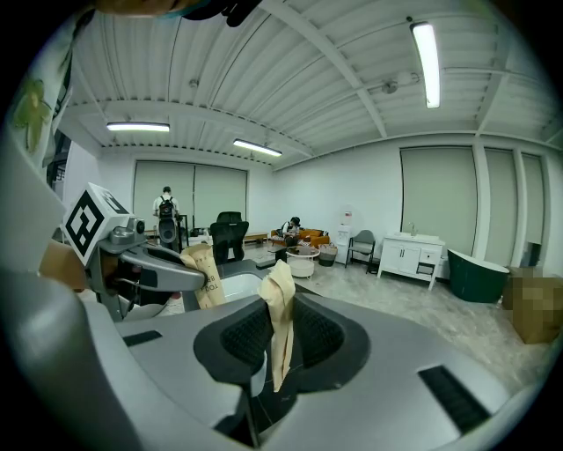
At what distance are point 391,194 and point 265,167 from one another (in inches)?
175.80

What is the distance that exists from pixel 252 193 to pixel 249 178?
577 millimetres

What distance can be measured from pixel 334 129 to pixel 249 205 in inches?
146.10

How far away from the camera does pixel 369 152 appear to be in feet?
8.754

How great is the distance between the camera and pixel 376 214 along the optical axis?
2.710 m

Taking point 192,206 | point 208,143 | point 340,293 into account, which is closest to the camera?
point 340,293

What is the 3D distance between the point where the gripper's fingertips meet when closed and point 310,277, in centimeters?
251.3

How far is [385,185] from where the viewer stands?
2493 millimetres

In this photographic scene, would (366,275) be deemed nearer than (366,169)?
Yes

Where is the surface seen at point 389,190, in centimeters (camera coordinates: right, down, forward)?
(236.6, -81.4, 245.0)

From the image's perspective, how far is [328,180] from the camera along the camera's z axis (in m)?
3.621

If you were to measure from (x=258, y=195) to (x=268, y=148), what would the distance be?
223.7 cm

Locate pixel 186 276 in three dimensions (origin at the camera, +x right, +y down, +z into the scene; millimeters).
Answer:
(-109, 55, 126)

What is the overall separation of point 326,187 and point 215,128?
3298 millimetres

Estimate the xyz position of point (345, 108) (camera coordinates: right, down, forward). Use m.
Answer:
(1.150, -2.185, 1.841)

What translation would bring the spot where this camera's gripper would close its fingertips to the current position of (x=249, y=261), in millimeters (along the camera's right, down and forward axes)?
(-246, 203, 867)

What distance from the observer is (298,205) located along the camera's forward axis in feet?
14.852

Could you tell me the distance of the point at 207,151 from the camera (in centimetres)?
368.2

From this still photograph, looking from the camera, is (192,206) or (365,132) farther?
(192,206)

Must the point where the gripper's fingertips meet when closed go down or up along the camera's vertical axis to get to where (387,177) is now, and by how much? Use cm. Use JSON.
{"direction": "up", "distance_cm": 117.3}

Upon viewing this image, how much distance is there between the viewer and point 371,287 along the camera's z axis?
1.908 metres

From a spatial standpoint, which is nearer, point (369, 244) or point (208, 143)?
point (369, 244)

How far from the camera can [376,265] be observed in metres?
2.651

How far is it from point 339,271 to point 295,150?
3.258 m

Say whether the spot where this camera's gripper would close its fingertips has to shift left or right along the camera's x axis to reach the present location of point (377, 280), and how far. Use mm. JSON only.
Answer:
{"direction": "right", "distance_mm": 1798}

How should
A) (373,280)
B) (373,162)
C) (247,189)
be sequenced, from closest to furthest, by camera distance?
1. (373,280)
2. (373,162)
3. (247,189)

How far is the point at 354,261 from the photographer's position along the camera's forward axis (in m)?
3.087
